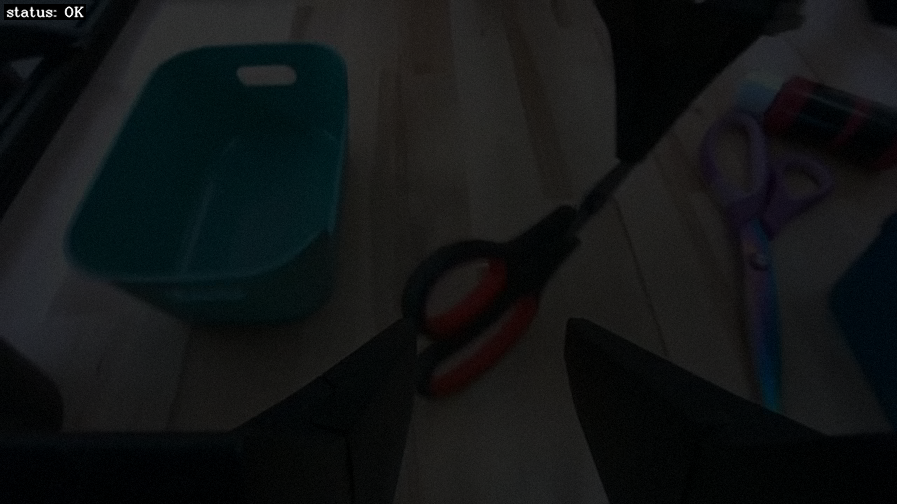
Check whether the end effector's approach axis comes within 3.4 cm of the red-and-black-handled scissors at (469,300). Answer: yes
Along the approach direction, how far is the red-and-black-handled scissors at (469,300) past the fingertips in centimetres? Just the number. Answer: 6.6
